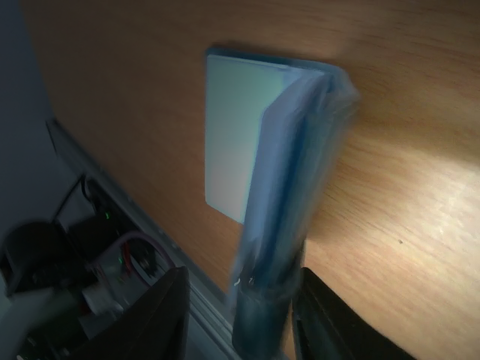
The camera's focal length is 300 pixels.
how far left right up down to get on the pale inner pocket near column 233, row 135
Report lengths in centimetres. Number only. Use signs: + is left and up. 0.4, 1.7
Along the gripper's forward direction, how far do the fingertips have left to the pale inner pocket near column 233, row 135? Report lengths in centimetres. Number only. 10.2
